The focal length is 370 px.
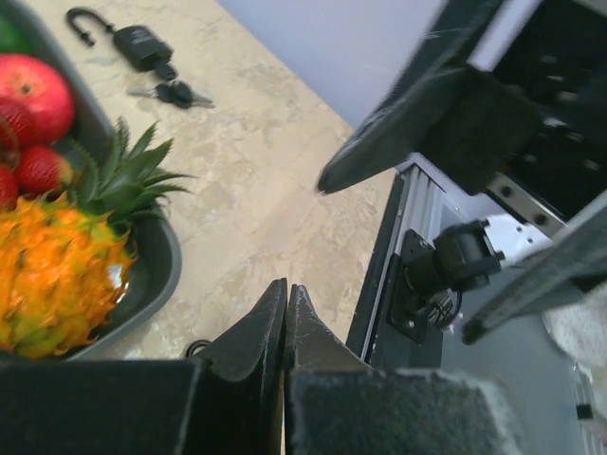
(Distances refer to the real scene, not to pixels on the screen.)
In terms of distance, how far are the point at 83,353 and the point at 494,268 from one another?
45.1 cm

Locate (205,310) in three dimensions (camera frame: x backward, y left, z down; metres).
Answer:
(-0.379, 0.107, 0.082)

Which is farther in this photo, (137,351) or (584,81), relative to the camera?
(137,351)

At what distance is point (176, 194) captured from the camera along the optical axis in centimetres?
41.9

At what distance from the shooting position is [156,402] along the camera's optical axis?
3.1 cm

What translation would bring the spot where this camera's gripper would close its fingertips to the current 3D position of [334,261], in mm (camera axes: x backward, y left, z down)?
(-373, -43, 19)

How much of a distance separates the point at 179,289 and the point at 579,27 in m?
0.358

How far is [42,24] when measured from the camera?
34.1 centimetres

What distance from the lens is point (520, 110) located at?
0.508 feet

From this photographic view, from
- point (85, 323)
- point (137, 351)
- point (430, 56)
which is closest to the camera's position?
point (430, 56)

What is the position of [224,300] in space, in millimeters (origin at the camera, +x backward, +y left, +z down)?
(-396, 91, 74)

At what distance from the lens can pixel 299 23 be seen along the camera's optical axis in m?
0.660

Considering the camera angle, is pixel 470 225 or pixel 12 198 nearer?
pixel 12 198

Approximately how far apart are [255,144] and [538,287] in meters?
0.467

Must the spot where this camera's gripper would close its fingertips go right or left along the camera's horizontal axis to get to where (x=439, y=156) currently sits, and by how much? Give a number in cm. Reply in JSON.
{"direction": "right", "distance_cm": 7.4}

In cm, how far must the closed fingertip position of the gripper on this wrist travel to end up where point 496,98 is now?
12.2

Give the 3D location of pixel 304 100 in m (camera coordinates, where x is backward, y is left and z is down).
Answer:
(-0.657, 0.008, -0.232)

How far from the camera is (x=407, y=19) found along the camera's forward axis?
0.603 m

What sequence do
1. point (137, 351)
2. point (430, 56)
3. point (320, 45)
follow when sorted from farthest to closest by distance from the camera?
point (320, 45)
point (137, 351)
point (430, 56)

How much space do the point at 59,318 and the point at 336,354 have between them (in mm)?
219

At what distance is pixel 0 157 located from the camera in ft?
0.878

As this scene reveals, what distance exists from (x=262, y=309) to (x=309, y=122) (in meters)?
0.566

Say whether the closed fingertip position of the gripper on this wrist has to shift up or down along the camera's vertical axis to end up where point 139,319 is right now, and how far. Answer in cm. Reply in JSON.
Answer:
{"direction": "down", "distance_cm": 4.3}

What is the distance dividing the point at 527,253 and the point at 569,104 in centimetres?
36.2

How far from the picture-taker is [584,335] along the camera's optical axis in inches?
29.91

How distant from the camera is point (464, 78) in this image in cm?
15.8

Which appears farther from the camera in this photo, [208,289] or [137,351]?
[208,289]
